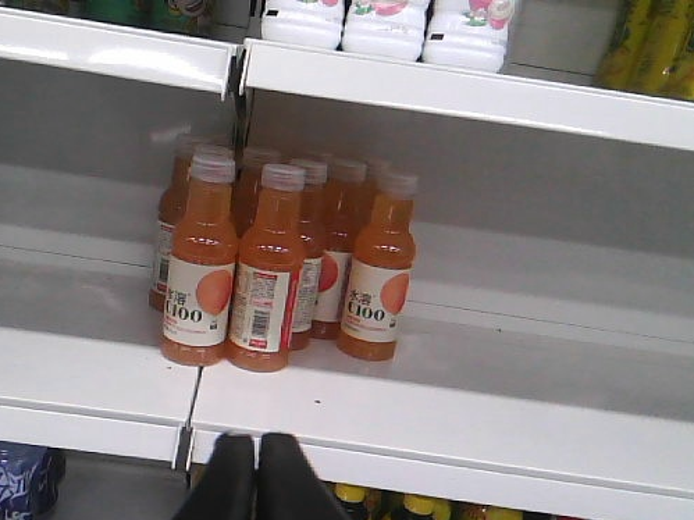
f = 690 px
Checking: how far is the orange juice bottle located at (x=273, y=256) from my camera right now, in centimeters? 63.7
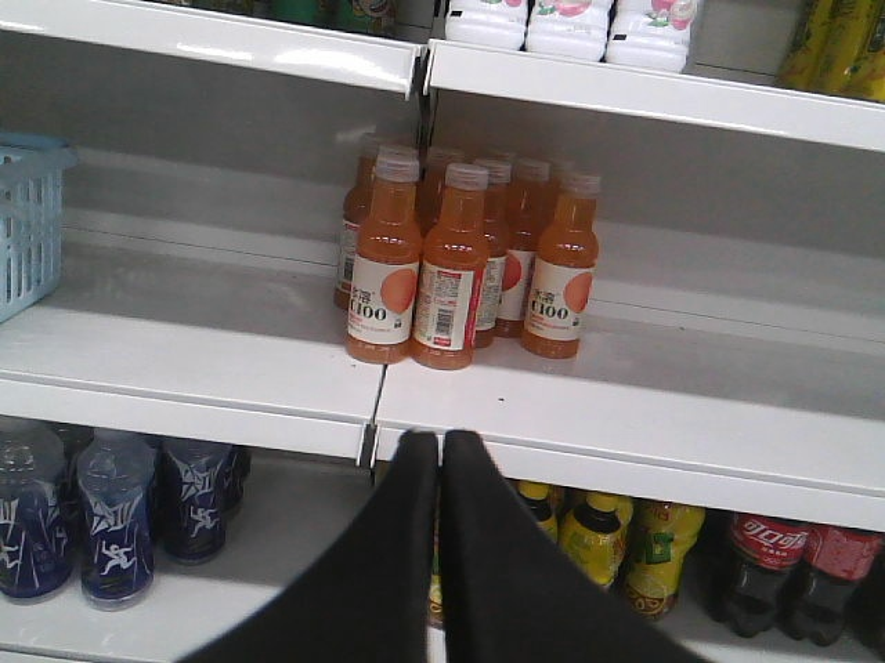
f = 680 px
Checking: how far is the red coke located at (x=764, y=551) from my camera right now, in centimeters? 75.8
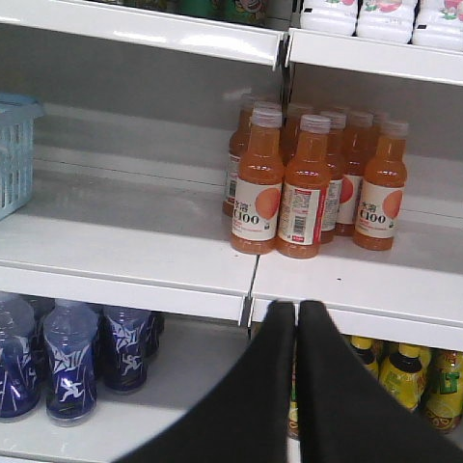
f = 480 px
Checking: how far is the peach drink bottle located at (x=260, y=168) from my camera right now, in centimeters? 63.0
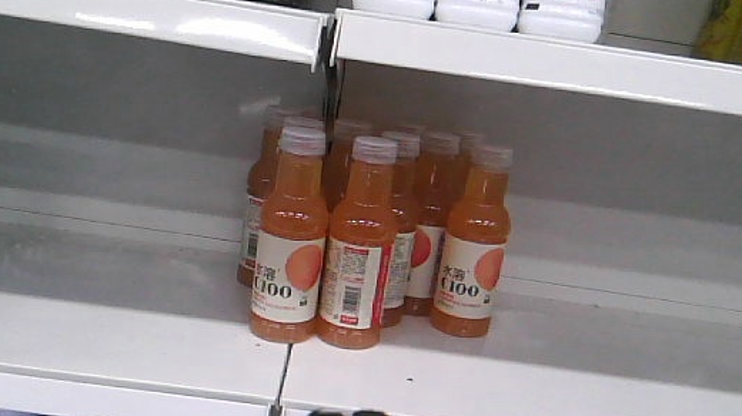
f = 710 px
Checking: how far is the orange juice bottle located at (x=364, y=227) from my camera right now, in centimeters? 63.8
